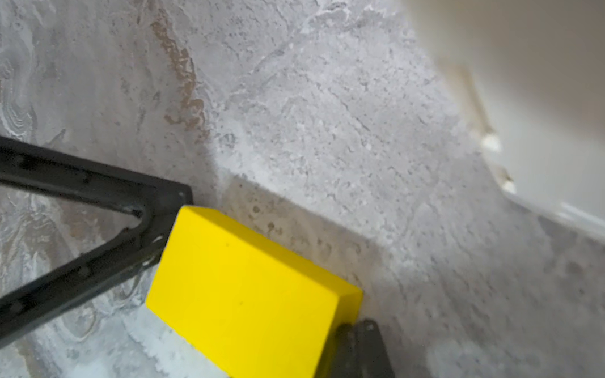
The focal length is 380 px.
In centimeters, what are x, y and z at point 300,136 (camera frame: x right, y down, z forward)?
(0.0, -1.7, 12.7)

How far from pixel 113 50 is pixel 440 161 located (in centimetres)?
17.2

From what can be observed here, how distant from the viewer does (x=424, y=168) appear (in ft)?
0.333

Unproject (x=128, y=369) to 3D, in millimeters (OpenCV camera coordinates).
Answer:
(-58, 56, 152)

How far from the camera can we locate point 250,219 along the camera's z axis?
0.434 feet

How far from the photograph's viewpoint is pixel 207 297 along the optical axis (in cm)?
11.4

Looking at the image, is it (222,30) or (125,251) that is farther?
(222,30)

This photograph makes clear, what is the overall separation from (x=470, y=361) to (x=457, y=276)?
0.057 feet

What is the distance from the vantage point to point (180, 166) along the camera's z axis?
0.155m

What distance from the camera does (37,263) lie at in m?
0.195

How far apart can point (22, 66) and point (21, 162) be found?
0.167 metres

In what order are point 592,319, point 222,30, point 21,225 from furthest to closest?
point 21,225, point 222,30, point 592,319

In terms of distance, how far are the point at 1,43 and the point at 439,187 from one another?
0.300 meters

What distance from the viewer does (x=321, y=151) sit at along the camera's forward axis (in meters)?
0.121

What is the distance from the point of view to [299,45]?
0.435 ft

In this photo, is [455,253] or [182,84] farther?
[182,84]

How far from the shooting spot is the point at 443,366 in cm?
9.3

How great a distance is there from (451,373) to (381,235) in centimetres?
3.4

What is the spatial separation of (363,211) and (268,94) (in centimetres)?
5.5

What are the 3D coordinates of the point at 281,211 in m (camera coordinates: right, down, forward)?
(-0.006, 0.006, 0.126)

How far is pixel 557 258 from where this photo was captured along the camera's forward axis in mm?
82

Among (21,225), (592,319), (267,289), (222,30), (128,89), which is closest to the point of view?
(592,319)
